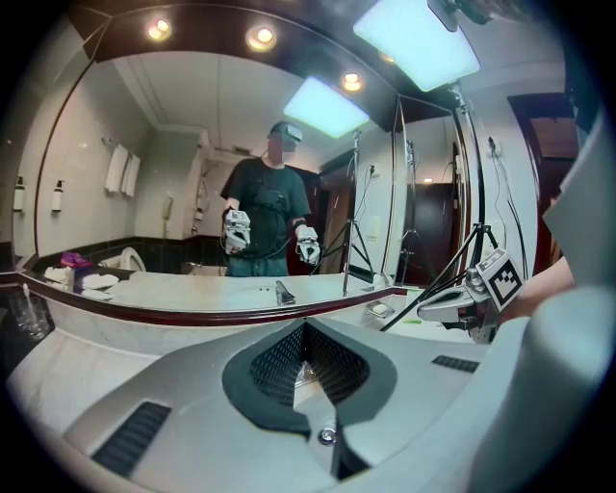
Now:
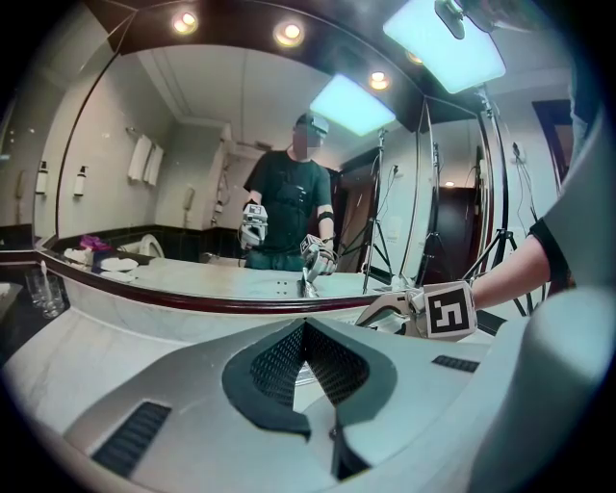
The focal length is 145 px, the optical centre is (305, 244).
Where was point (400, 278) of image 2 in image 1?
[381, 276]
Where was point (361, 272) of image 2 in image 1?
[344, 272]
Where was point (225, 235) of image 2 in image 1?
[207, 243]
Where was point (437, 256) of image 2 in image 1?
[416, 252]
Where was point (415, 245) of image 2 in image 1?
[394, 242]
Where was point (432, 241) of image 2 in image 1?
[411, 237]
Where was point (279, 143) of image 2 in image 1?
[256, 148]
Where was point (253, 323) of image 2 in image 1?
[232, 333]
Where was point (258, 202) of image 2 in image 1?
[236, 209]
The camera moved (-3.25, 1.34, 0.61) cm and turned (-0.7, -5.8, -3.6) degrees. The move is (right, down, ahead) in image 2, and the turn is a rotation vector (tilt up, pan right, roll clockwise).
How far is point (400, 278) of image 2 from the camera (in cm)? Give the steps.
Same point in image 1: (381, 276)
Lens distortion: too large to triangulate
Estimated depth: about 75.0 cm
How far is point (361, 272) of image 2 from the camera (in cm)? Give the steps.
Same point in image 1: (344, 272)
Lens distortion: small
With the camera's turn undone = (344, 272) rotated by (0.7, 5.8, 3.6) degrees = (358, 274)
Parallax in x = 358 - 361 = -3 px, too small to triangulate
Estimated depth: about 124.6 cm
